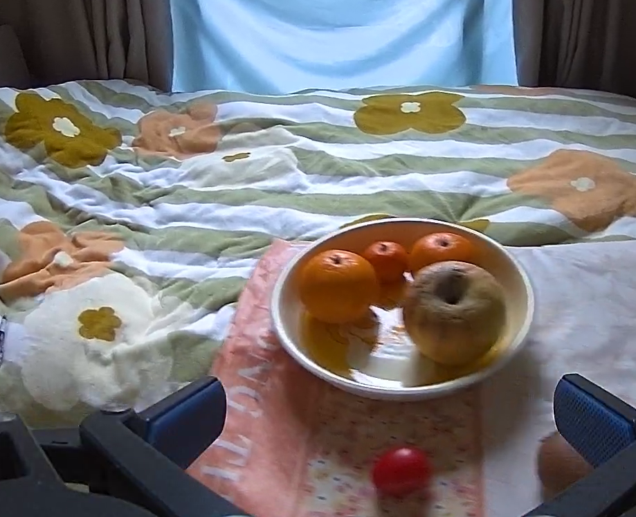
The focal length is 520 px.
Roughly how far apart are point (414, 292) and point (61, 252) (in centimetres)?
77.6

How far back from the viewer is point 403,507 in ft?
0.910

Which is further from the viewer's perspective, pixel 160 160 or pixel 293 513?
pixel 160 160

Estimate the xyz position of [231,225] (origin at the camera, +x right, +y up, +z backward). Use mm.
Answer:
(-156, 59, -917)

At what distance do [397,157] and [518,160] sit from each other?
0.250 metres

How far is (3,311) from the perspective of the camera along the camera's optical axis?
77.4 cm

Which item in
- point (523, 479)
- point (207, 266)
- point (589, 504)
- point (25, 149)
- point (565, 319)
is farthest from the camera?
point (25, 149)

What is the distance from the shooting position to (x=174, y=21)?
1555 millimetres

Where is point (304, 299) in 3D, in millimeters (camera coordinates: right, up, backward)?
(-11, -31, -390)

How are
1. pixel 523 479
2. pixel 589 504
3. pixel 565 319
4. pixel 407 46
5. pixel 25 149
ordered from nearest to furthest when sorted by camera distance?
1. pixel 589 504
2. pixel 523 479
3. pixel 565 319
4. pixel 25 149
5. pixel 407 46

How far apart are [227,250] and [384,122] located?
0.518 metres

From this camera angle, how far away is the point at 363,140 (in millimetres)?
1108

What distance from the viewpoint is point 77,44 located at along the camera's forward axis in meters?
1.412

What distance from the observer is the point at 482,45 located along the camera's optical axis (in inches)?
60.62

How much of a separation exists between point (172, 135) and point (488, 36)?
1049mm

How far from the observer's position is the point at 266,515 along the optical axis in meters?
0.277

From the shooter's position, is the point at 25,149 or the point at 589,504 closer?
the point at 589,504

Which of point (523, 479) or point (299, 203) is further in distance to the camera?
point (299, 203)

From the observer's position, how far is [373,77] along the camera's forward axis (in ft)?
5.280

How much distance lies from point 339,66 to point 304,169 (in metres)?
0.723

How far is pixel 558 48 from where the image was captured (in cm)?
139.1

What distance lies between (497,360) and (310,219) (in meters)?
0.615

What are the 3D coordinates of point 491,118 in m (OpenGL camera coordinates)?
(0.399, 0.332, -1.127)
